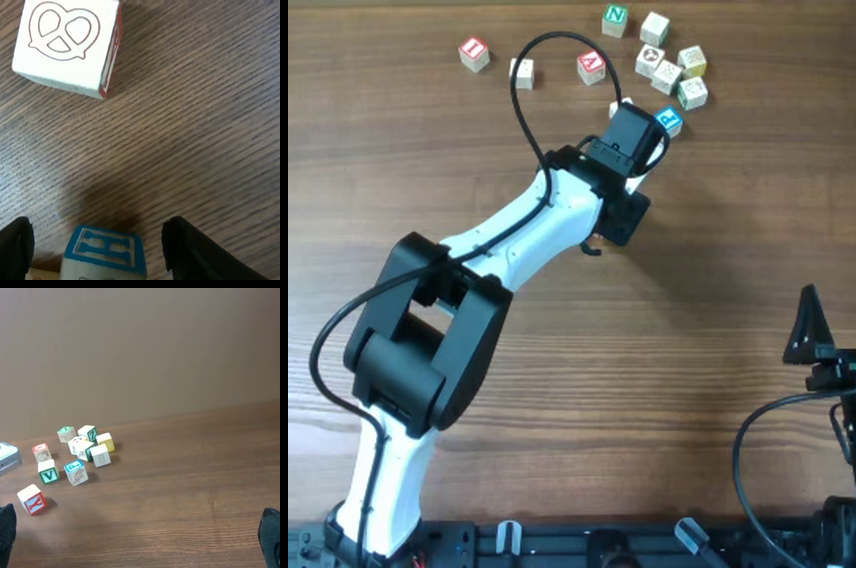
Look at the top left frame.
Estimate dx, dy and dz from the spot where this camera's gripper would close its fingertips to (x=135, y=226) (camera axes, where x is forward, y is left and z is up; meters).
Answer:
(0.022, -0.013, -0.005)

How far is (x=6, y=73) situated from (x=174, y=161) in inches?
3.38

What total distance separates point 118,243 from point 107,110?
5.7 centimetres

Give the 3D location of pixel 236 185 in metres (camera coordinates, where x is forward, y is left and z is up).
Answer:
(0.116, -0.041, -0.020)

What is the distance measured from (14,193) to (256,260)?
0.114 meters

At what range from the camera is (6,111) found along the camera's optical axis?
109 mm

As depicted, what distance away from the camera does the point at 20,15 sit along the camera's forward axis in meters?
0.107

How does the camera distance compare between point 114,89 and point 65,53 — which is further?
point 114,89

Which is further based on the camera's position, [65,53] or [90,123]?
[90,123]

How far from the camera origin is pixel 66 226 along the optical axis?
4.50 inches

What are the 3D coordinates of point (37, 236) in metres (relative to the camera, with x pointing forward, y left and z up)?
(0.114, 0.049, -0.046)

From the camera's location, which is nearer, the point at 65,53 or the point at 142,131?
the point at 65,53

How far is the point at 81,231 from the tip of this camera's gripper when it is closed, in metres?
0.017

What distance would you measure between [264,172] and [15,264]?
10.4cm

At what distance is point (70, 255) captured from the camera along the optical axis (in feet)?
0.288

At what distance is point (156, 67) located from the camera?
0.112m

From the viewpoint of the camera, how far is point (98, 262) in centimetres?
8.7

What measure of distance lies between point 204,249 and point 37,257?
84mm

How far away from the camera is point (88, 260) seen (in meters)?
0.086

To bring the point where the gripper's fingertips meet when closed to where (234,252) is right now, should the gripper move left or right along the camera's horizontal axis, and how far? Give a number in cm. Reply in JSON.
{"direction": "right", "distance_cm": 5.7}

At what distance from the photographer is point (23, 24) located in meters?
0.077

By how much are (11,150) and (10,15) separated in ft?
0.203

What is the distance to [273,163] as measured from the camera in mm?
116

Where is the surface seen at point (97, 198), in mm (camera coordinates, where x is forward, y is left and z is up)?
(114, 20, -27)

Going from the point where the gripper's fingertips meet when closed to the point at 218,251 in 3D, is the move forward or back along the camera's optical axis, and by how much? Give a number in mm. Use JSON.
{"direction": "back", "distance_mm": 24}
